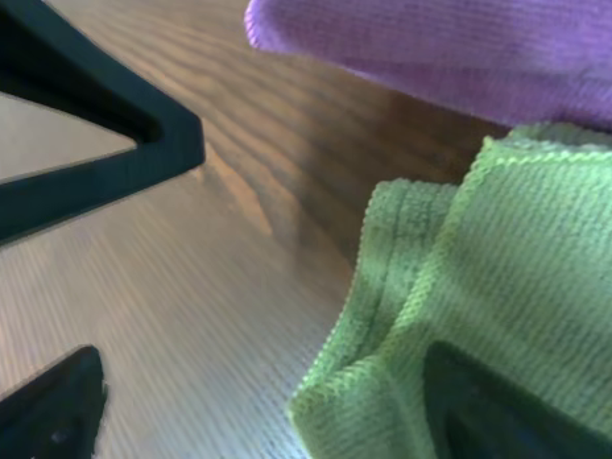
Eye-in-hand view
1. How far is the lime-green terry cloth seen at (519, 267) from the end effector fingertips in inches?
Distance is 2.6 inches.
